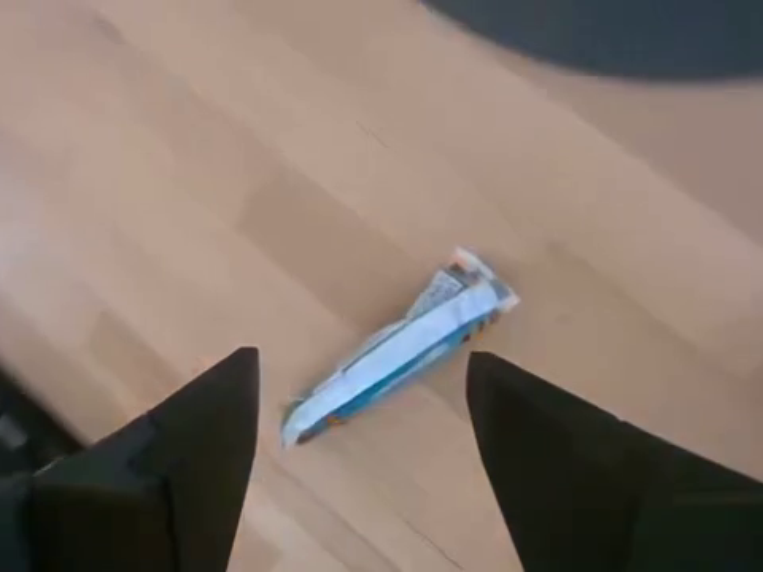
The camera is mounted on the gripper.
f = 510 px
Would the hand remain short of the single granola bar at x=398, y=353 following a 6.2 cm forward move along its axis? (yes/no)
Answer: yes
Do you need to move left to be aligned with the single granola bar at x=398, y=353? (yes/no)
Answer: no
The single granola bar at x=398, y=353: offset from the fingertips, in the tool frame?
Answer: 2.9 cm right / 6.5 cm down / 12.7 cm forward
